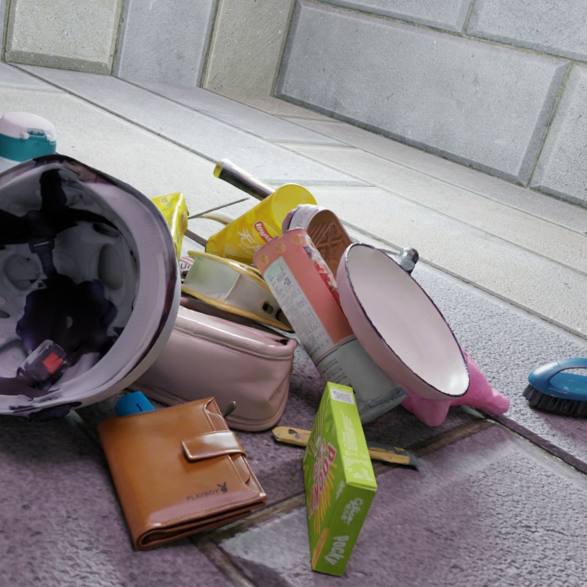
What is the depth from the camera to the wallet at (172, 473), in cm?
60.9
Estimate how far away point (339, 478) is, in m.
0.612
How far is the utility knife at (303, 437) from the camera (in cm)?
73.7
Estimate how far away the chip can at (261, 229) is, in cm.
103.9
